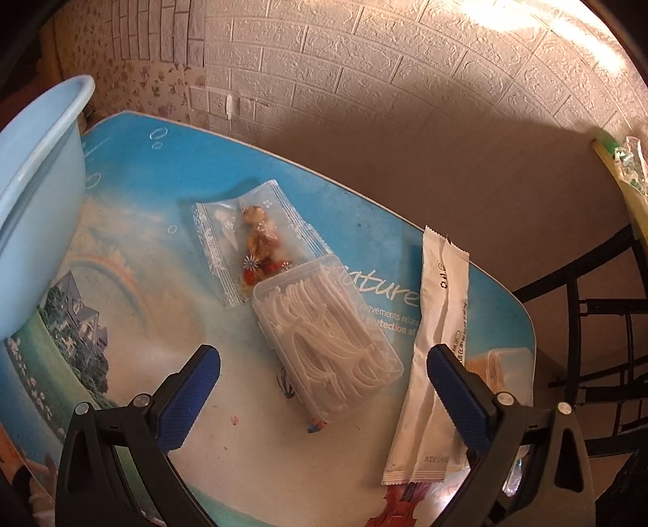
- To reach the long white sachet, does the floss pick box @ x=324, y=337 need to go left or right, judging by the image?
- Right
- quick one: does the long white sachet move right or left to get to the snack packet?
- Left
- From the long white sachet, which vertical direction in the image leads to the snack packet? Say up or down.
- Up
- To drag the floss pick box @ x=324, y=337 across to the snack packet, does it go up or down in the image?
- Up
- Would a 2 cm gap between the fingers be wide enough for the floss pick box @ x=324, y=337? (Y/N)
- N
